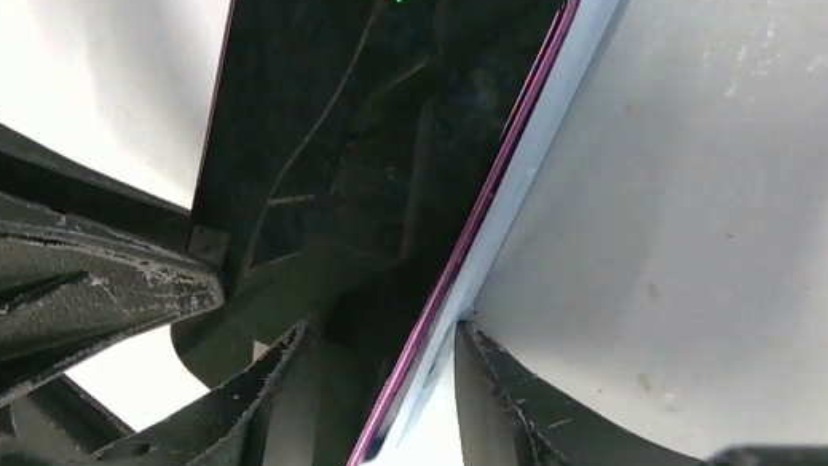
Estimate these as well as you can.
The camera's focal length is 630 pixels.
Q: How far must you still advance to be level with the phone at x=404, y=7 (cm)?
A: 3 cm more.
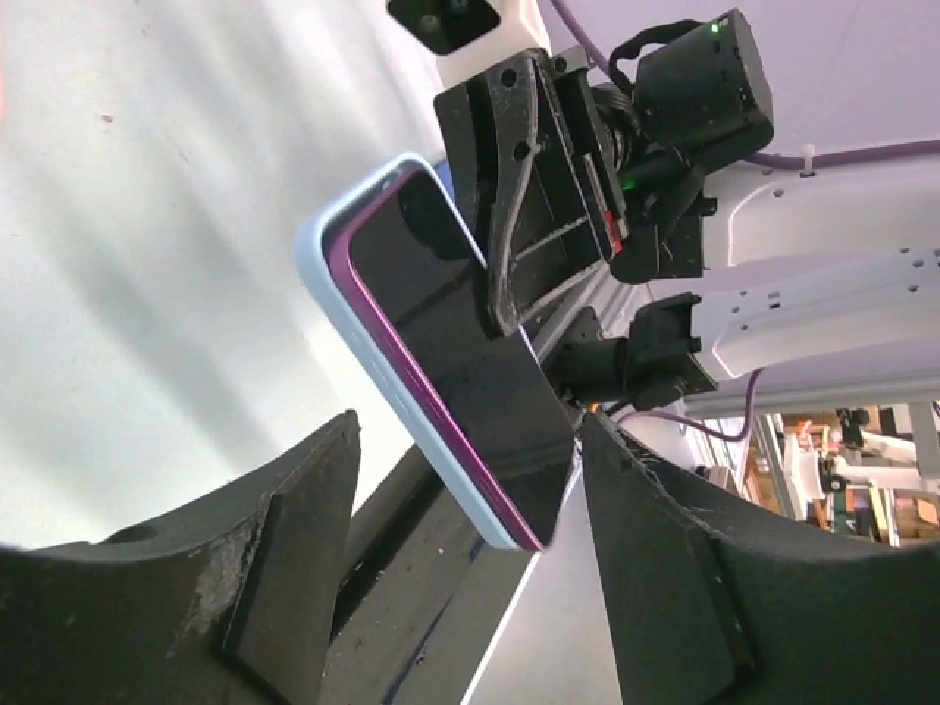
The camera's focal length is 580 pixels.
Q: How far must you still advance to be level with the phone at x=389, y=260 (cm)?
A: 6 cm more.
